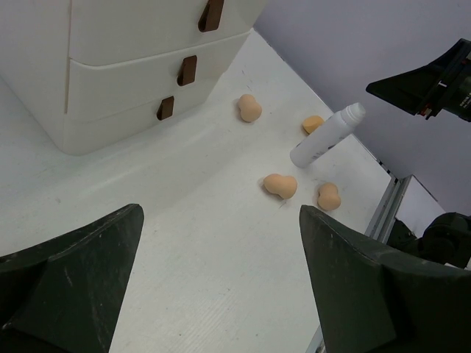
In the camera view, which side of the white tube, left or right, faces away from the gripper?
[A] right
[B] left
=> A
Suppose a radar at the camera lens pinged once. Would the echo off the brown handle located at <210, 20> arrive before the echo off the white tube?
[A] no
[B] yes
=> B
Suppose the brown handle were placed in the white tube's spot. Would it appear smaller in the camera image than it does now?
[A] yes
[B] no
=> A
Is pulling the brown handle to the left in the photo a way to move it away from the white tube?
[A] yes
[B] no
=> A
Where should a robot be, right or left of the drawer located at <112, 31>, to push it away from the side edge of the picture it's nearest?
[A] right
[B] left
=> B
For a narrow frame that holds only half the photo, right or left, which half should go in so the part of the drawer located at <112, 31> is included?
[A] left
[B] right
=> A
